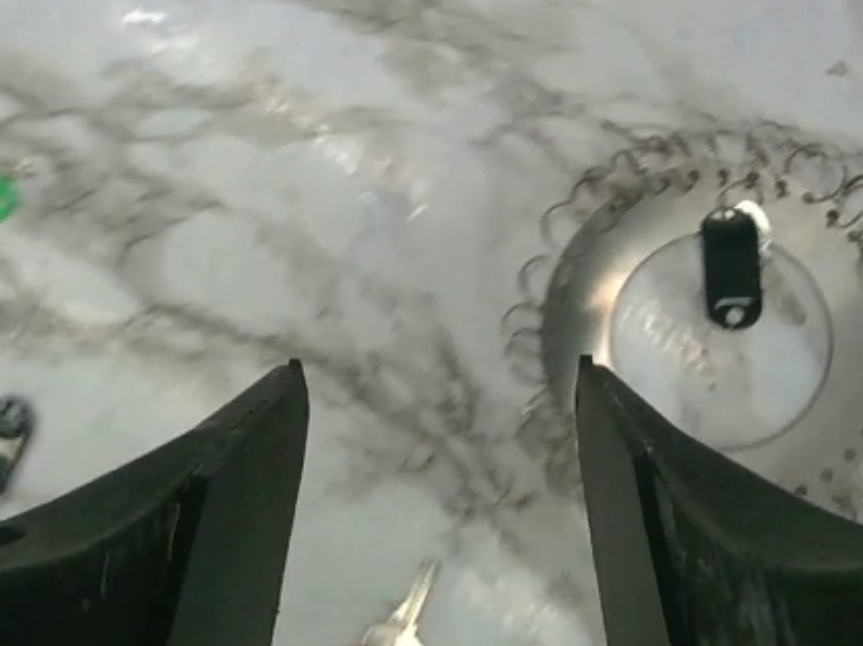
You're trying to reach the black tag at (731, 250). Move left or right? Right.
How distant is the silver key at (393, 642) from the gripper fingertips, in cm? ~22.6 cm.
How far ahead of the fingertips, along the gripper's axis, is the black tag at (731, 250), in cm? ~13.1 cm.
